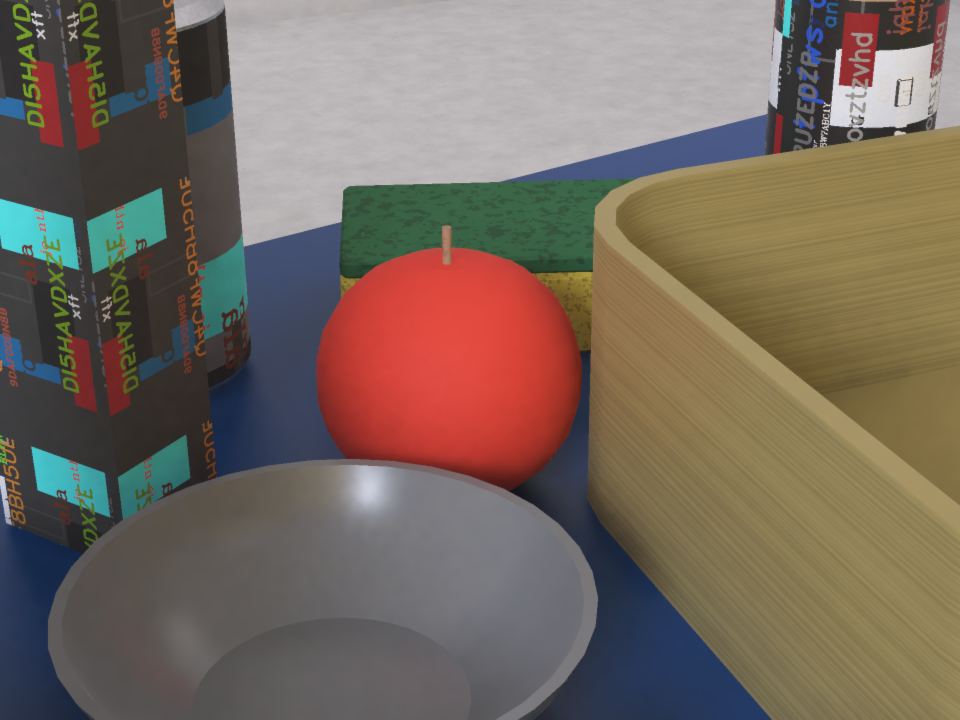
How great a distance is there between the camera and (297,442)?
1.629 feet

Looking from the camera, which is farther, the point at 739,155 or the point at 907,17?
the point at 739,155

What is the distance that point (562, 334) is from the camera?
44.4 cm

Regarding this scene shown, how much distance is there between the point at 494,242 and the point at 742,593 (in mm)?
190

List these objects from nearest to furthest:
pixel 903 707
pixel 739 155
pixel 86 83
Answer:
pixel 903 707 < pixel 86 83 < pixel 739 155

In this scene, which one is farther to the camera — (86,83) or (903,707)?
(86,83)

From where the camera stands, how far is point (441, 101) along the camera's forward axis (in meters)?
3.427

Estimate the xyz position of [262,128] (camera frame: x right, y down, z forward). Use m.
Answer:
(-0.427, -0.454, 3.284)

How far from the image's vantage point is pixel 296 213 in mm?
2882

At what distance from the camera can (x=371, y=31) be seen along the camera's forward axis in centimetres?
389.7

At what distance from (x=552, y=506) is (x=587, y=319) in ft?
0.311

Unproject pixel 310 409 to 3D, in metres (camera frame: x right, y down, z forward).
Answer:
(-0.052, 0.015, 0.515)

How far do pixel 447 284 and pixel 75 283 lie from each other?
95 mm

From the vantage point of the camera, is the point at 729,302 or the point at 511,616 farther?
the point at 729,302

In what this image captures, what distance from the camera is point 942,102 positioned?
11.143ft

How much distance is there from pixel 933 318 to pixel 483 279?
160 mm

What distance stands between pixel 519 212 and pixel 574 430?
0.095 m

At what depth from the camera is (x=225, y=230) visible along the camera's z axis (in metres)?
0.505

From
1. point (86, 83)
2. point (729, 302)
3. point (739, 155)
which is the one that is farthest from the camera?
point (739, 155)

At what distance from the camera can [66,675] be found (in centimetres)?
34.4

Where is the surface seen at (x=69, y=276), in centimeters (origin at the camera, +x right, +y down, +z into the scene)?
(-9.9, -2.0, 40.2)

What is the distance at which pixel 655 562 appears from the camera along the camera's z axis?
16.77 inches

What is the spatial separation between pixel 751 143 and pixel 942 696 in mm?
445
